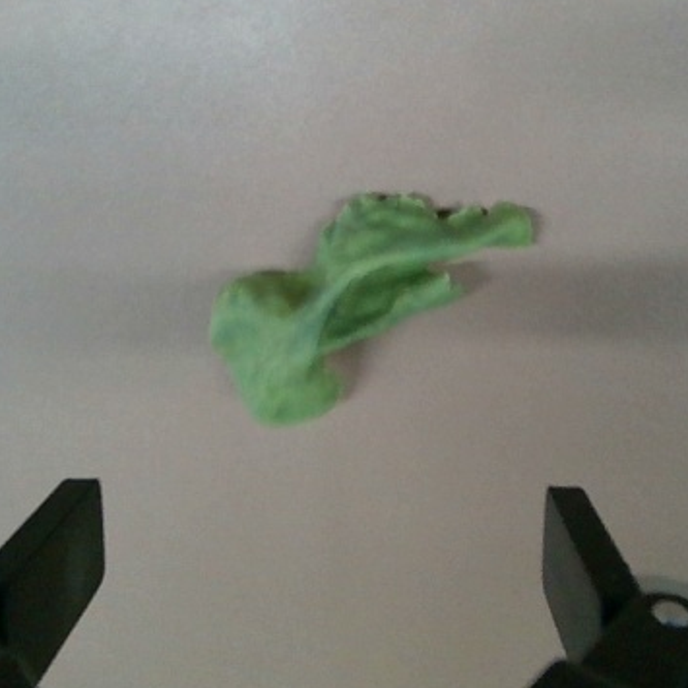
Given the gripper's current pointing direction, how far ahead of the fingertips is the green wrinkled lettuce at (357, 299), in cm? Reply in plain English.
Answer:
The green wrinkled lettuce at (357, 299) is 11.1 cm ahead.
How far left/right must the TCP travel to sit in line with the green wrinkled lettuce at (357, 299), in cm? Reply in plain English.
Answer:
It comes to 0.5 cm right.
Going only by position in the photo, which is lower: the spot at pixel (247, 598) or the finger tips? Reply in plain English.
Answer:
In the photo, the spot at pixel (247, 598) appears lower than the finger tips.
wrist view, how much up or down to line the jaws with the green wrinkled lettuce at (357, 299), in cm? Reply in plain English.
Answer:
I'd say 3.1 cm up.
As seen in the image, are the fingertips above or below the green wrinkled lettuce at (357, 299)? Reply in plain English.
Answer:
The fingertips appear below the green wrinkled lettuce at (357, 299) in the image.
